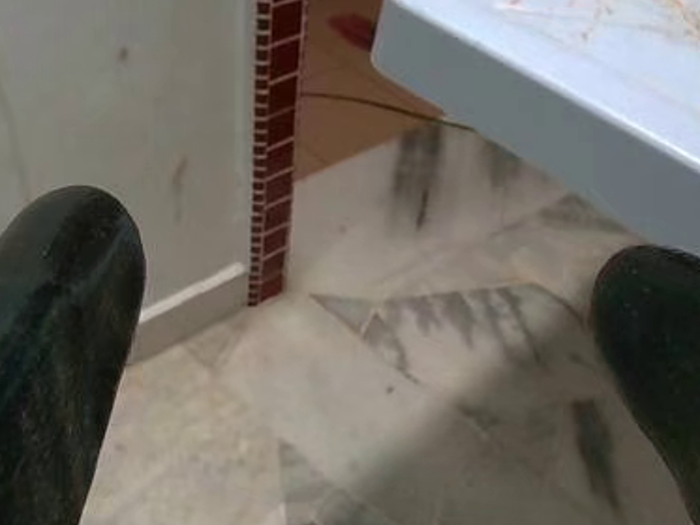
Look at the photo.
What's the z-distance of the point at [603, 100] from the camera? 312 mm
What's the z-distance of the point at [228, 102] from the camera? 900 mm
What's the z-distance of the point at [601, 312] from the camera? 107 mm
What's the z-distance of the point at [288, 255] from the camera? 1123 mm
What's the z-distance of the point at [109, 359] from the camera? 89 mm
